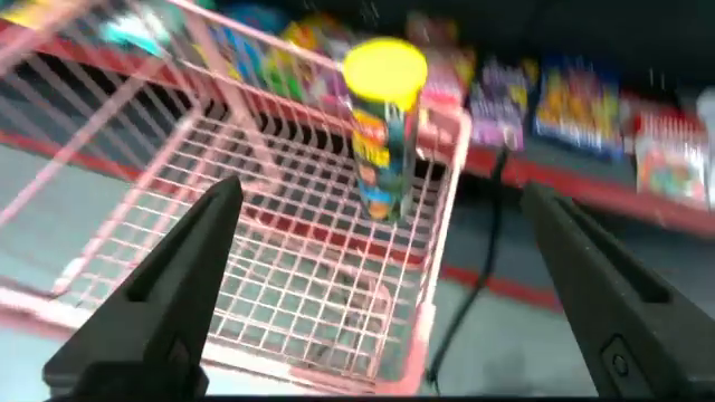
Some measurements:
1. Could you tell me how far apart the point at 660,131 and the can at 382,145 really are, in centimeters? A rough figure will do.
approx 65 cm
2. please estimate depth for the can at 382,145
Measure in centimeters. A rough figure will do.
The camera is 38 cm from the can at 382,145.
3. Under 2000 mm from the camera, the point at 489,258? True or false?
True.
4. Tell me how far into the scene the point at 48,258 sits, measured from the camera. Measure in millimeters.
The camera is 1022 mm from the point at 48,258.
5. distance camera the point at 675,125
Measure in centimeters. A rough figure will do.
The camera is 71 cm from the point at 675,125.
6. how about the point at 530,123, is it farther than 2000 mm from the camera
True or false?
False.
